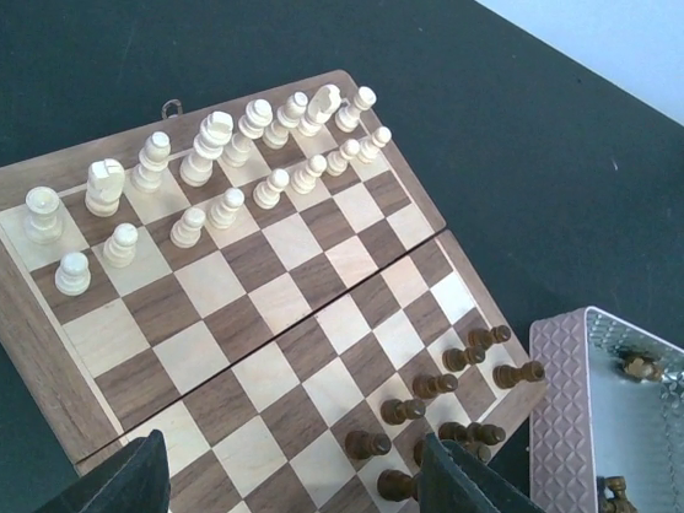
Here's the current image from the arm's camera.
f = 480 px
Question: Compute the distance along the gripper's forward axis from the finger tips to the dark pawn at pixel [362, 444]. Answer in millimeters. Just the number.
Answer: 128

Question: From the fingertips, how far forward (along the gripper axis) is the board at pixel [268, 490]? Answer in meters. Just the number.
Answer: 0.106

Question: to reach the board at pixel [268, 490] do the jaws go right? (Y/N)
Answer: N.

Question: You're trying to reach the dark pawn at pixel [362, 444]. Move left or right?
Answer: right

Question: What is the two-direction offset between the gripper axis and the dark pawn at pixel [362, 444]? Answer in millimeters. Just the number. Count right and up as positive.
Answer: 35, -112

